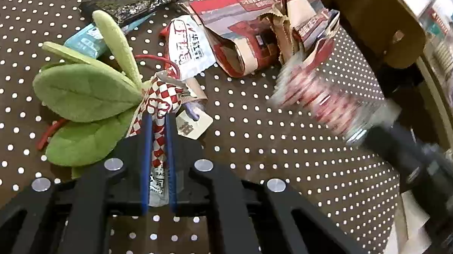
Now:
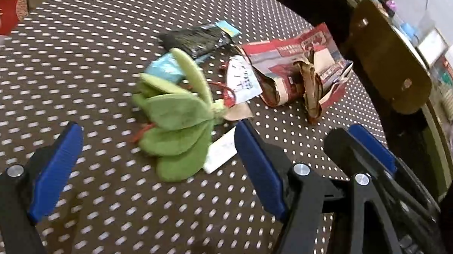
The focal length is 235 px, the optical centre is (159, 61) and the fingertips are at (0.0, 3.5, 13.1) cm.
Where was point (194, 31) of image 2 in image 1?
out of view
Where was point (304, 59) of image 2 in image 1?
[274, 11]
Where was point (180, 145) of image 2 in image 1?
[97, 146]
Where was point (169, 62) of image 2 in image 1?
[91, 34]
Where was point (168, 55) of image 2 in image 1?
[90, 26]
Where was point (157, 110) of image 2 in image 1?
[50, 93]
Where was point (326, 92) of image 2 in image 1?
[309, 51]
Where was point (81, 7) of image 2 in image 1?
out of view
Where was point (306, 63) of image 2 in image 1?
[277, 16]
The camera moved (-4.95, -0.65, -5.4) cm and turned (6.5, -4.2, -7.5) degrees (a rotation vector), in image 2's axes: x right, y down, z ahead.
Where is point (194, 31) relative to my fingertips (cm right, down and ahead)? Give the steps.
Match in image 1: out of view, so can't triangulate
Depth ≈ 26.6 cm
Right of the camera = (x − centre x) × depth ÷ focal length = (194 − 159) × 26.6 ÷ 235 = 4.0 cm
Down from the camera = (y − centre y) × depth ÷ focal length = (31 − 61) × 26.6 ÷ 235 = -3.4 cm
From the fingertips = (right, down, depth) − fingertips = (4.0, -3.4, 26.6) − (0.0, 3.5, 13.1) = (4.0, -6.9, 13.5) cm
Between the fingers? no
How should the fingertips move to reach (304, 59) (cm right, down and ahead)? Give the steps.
Match in image 1: (274, 11)
Lens distortion: too large to triangulate
Depth ≈ 23.2 cm
Right of the camera ≈ 16.7 cm
Down from the camera ≈ -0.2 cm
From the fingertips = (right, down, depth) − fingertips = (16.7, -0.2, 23.2) − (0.0, 3.5, 13.1) = (16.7, -3.7, 10.1) cm
Between the fingers? no
